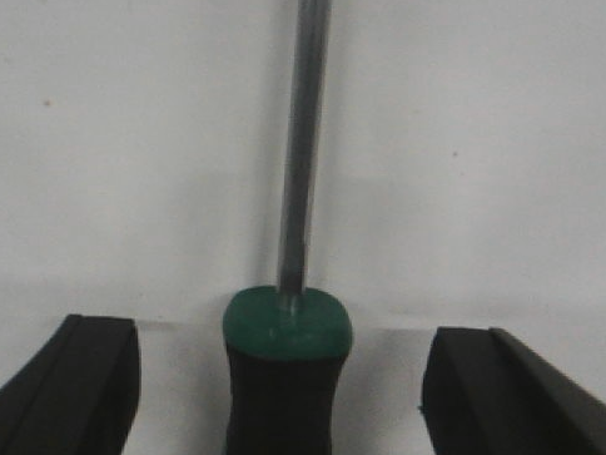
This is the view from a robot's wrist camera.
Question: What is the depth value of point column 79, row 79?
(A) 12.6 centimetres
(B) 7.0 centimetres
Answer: A

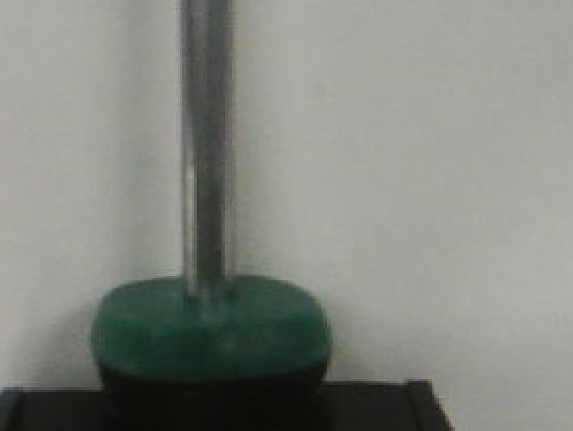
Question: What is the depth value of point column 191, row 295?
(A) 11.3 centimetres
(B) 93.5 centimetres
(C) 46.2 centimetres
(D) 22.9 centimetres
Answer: A

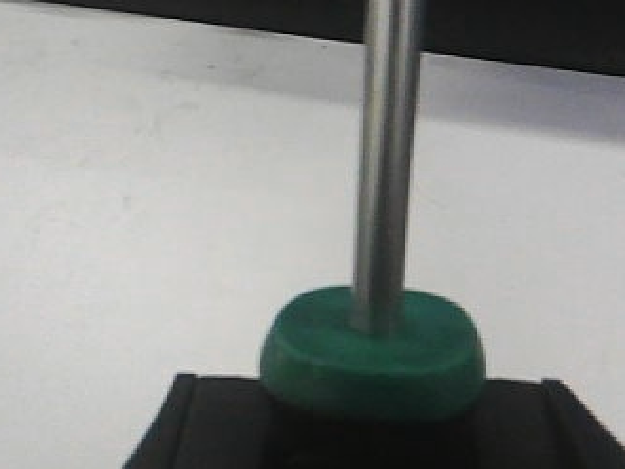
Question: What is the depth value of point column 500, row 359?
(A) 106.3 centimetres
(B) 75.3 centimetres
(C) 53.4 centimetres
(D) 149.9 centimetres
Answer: C

